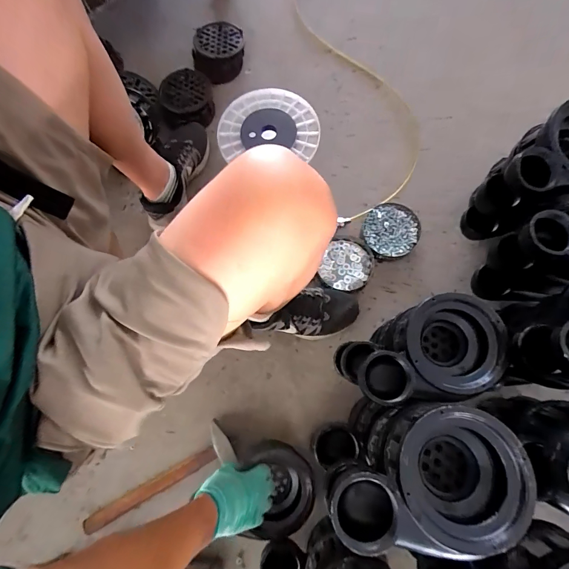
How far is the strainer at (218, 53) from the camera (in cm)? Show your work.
Edges: (218, 21), (218, 84)
Physical span: about 17.4 cm
Span in the image = 84 - 21 = 63 px
Focal length: about 340 px
Depth = focal length * physical span / span in the image = 340 * 17.4 / 63 = 93.9 cm
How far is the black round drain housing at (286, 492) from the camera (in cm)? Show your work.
Edges: (275, 440), (275, 539)
Physical span: about 18.9 cm
Span in the image = 539 - 440 = 99 px
Depth = focal length * physical span / span in the image = 340 * 18.9 / 99 = 64.9 cm
